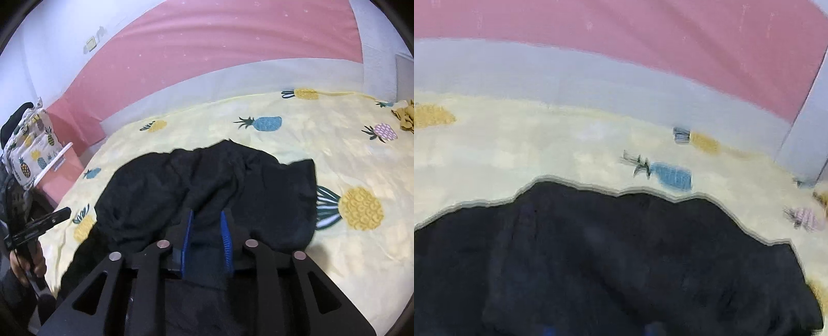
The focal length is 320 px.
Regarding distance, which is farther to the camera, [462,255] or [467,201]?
[467,201]

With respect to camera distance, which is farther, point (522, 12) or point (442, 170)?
point (522, 12)

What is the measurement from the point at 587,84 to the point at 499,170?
376 mm

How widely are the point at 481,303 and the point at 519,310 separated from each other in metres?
0.04

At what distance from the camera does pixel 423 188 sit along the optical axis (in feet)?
1.29

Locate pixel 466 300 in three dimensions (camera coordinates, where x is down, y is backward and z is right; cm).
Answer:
(9.5, -20.3, -11.7)

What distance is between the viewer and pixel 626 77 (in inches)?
31.47

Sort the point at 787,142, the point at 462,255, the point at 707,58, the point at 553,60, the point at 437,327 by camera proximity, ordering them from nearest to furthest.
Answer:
the point at 437,327 → the point at 462,255 → the point at 553,60 → the point at 707,58 → the point at 787,142

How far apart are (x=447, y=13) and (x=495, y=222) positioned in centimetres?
59.2

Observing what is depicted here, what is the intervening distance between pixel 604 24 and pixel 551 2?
136mm

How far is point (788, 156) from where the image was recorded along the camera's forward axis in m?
1.09

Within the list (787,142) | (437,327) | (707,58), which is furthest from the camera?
(787,142)

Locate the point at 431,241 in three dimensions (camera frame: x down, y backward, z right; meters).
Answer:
(0.054, -0.226, -0.158)

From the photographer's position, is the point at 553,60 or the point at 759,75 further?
the point at 759,75

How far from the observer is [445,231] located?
0.24m

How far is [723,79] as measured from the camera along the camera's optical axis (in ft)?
2.87

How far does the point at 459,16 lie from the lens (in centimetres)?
59.7

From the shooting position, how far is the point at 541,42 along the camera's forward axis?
69.2 centimetres

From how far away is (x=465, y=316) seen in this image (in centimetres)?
19.4

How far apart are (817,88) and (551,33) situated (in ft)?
2.95

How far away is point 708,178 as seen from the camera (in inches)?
29.73

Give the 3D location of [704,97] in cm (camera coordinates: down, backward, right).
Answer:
(-21.4, -89.2, 24.1)

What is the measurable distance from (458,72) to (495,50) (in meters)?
0.10
